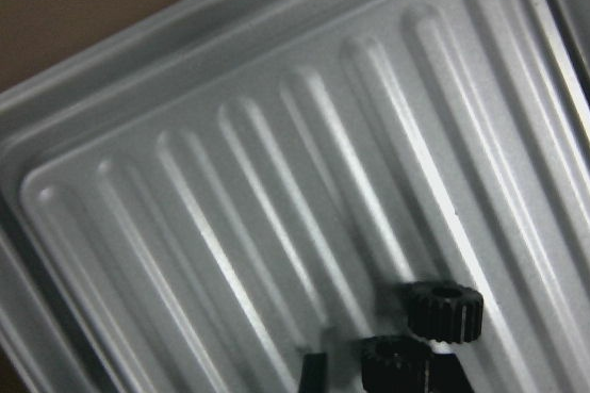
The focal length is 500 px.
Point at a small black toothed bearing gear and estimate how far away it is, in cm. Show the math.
Position in the image: (396, 362)
Endpoints: (362, 368), (429, 368)
Apparent size = 429 - 362 = 67 px
Actual size ≈ 2.0 cm
Distance from the camera = focal length * actual size / apparent size = 500 * 2.0 / 67 = 14.9 cm
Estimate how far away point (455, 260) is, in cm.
15.9
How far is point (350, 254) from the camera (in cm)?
15.7
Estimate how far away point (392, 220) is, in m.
0.156
